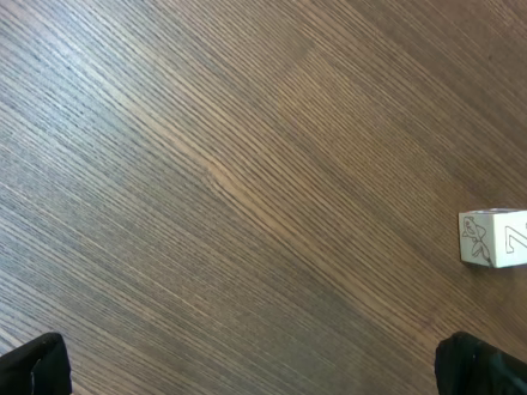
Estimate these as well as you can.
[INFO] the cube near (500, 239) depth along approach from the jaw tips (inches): 4.5
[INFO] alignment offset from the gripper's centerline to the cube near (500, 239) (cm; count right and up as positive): [13.2, -3.3]
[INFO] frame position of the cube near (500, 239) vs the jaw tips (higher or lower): higher
